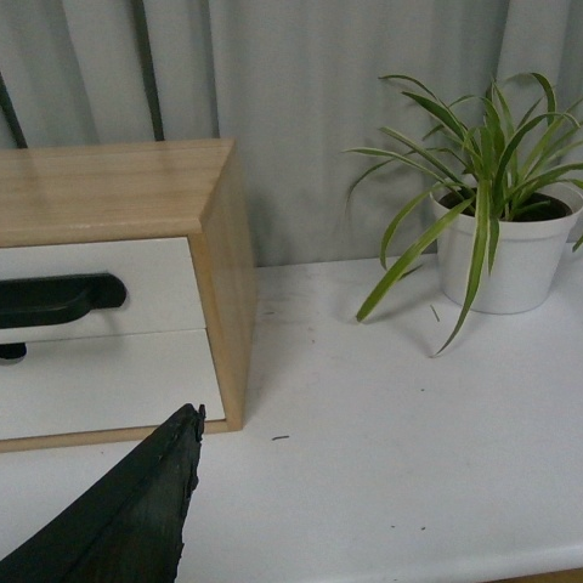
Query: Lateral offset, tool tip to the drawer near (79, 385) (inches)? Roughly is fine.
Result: 9 in left.
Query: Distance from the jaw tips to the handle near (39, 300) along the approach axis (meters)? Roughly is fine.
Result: 0.21 m.
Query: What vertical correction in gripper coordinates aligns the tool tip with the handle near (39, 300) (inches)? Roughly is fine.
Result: 4 in down.
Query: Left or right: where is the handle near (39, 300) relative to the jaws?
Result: Left.
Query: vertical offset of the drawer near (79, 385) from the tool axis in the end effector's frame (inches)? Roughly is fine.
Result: 8 in down.
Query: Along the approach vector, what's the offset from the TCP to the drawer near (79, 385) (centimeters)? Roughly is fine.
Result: 24 cm.
